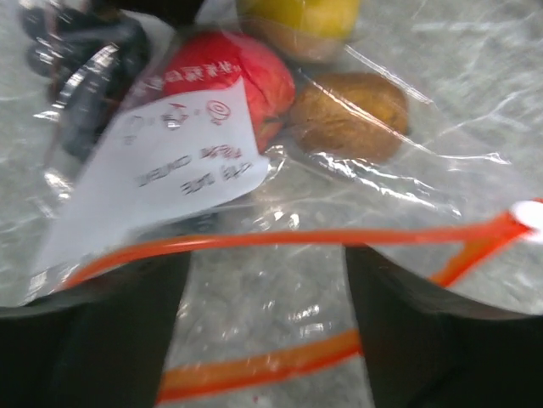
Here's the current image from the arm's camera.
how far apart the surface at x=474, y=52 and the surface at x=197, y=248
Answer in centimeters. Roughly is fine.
24 centimeters

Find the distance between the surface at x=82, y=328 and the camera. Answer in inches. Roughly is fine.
3 inches

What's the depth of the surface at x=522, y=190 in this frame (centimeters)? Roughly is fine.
22 centimeters

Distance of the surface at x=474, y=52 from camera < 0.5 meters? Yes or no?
yes

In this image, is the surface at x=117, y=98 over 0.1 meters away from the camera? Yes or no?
yes

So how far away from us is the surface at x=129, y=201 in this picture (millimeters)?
136 millimeters

